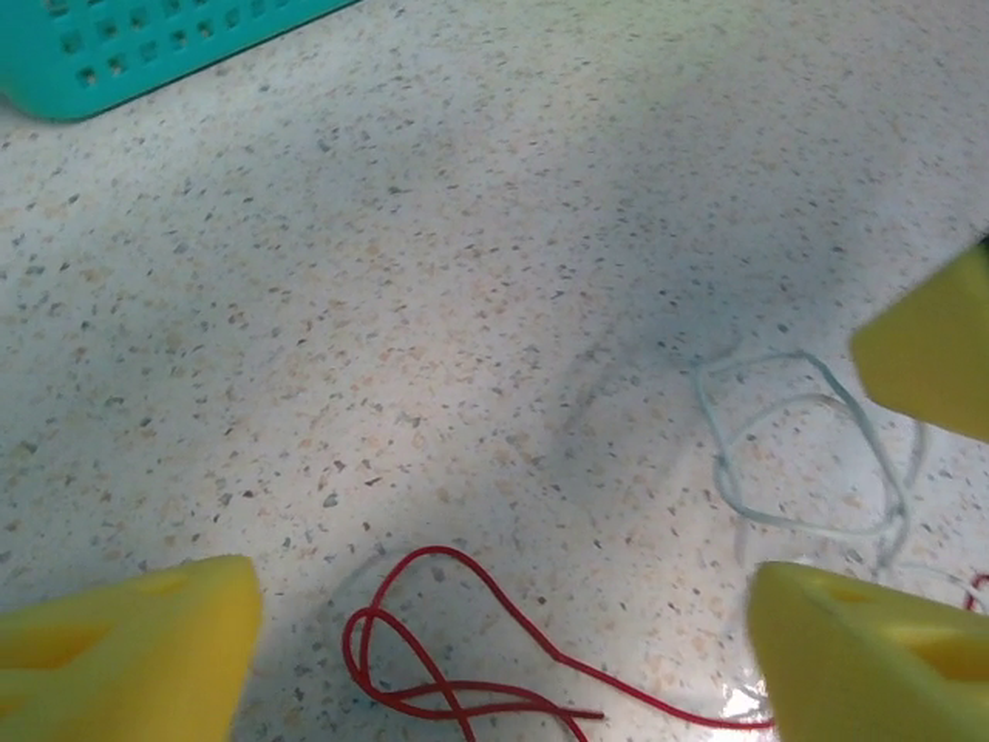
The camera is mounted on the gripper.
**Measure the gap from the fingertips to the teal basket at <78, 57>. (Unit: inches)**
7.9 inches.

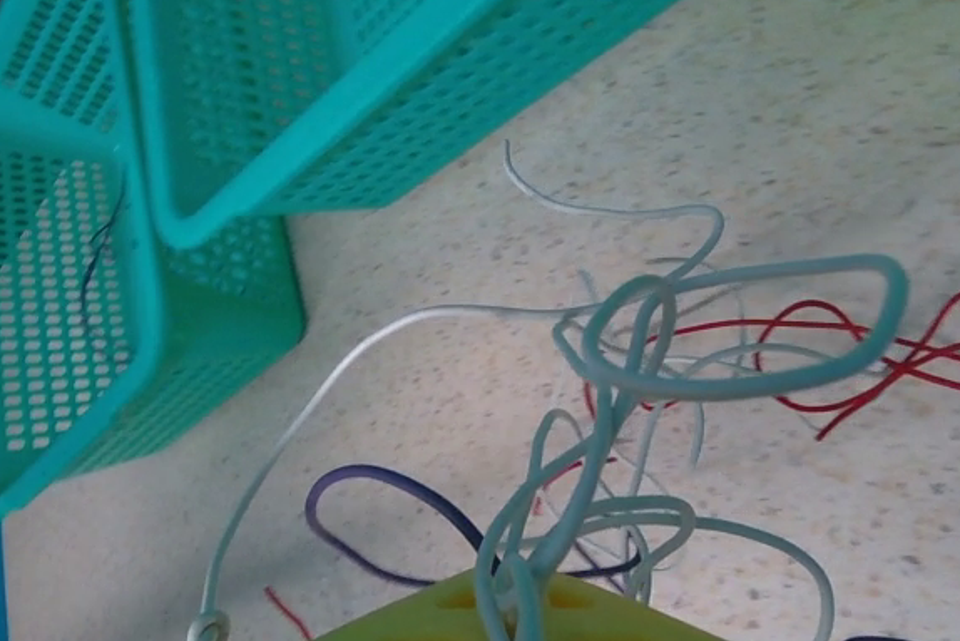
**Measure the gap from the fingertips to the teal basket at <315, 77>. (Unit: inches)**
13.4 inches.

